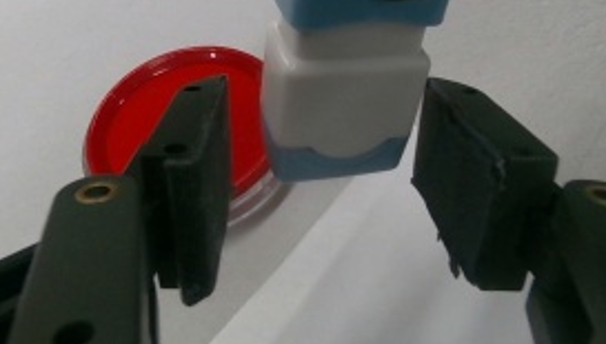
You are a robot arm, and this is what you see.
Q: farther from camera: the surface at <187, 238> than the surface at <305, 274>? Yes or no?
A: No.
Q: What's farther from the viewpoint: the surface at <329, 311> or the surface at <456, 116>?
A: The surface at <329, 311>.
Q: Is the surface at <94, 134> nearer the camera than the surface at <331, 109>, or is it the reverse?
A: The surface at <331, 109>.
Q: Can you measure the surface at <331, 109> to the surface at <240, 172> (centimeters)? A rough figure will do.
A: 7 cm.
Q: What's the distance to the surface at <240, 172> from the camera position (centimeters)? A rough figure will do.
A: 16 cm.
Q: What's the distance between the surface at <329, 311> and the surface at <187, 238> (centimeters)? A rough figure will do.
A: 7 cm.
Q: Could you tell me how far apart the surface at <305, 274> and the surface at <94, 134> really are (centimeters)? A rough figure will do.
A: 9 cm.
